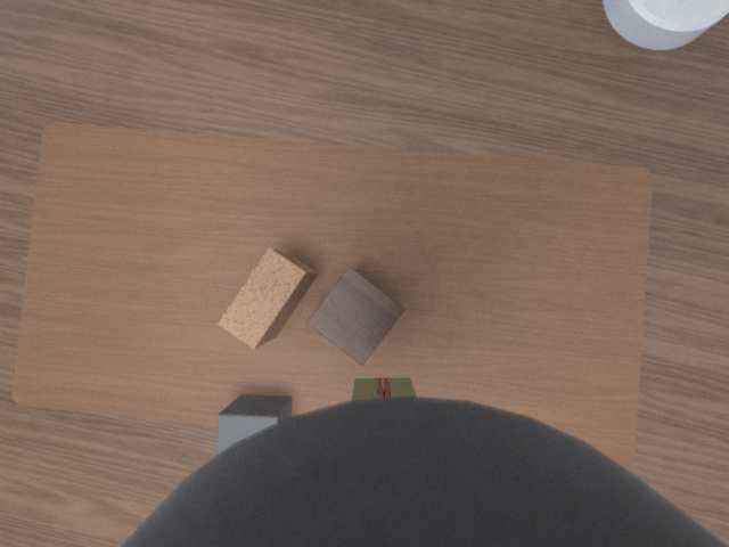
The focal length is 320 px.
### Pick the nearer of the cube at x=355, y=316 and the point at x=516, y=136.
the cube at x=355, y=316

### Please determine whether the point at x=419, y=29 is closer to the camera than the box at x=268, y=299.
no

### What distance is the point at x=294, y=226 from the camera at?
26.0 centimetres

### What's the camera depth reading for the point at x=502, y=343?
25.3 centimetres

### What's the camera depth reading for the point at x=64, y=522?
26.0 centimetres

